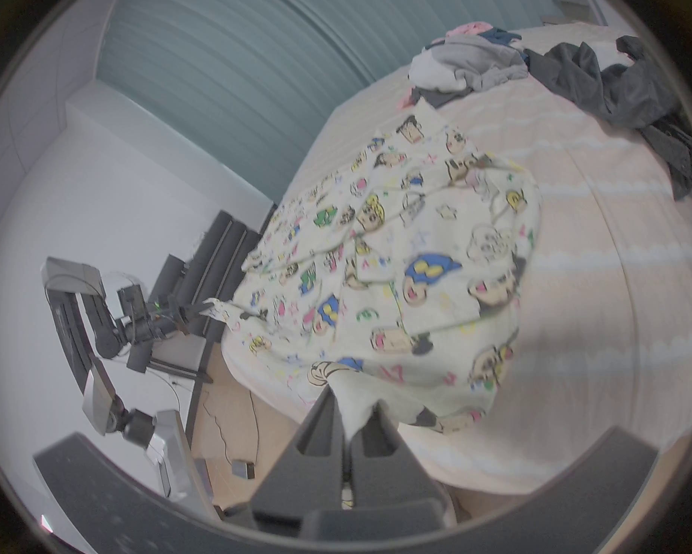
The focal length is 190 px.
Q: how far apart pixel [441, 192] and pixel [327, 338]
Use cm. Roughly is fine. Digits only.
A: 22
Q: Give the depth of pixel [292, 203] relative to the camera. Use cm. Roughly is fine. Digits only.
A: 56
Q: Okay, pixel [504, 388] versus pixel [416, 282]: which one's closer to the camera?
A: pixel [504, 388]
